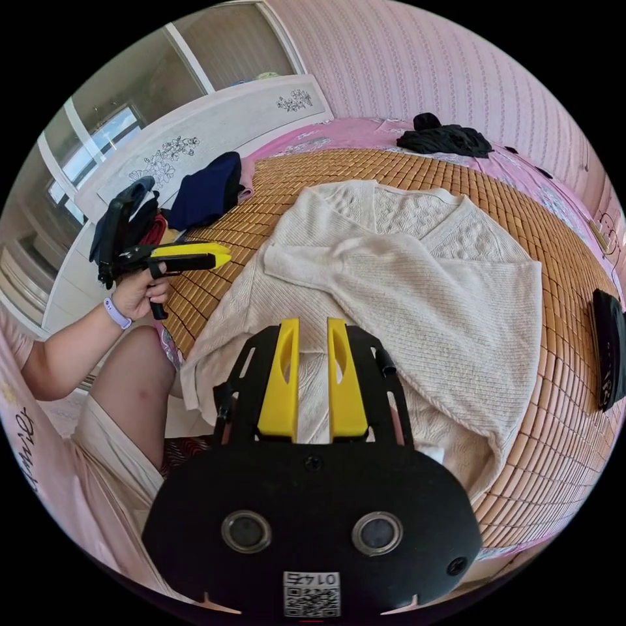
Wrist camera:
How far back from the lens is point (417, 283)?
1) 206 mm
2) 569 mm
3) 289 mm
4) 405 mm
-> 1
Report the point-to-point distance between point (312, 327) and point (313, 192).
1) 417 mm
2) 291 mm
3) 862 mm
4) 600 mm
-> 2
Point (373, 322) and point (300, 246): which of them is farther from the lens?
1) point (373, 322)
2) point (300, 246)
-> 2
